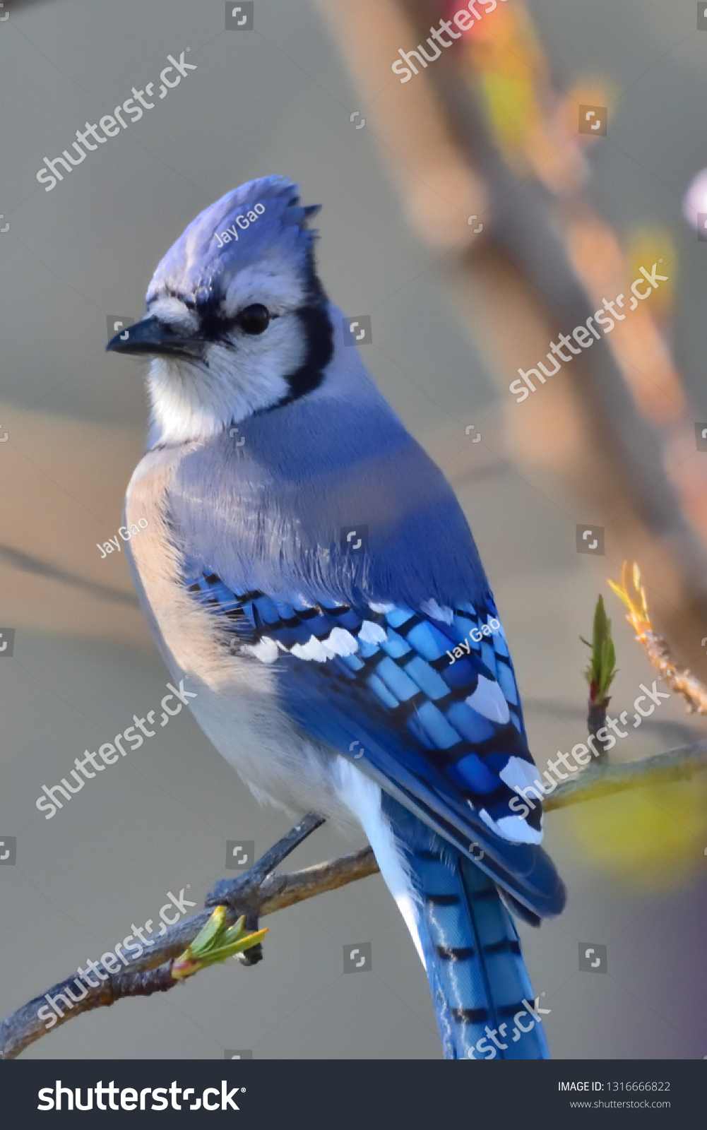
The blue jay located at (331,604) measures 8 centimetres across.
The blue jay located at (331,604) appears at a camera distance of 43 centimetres.
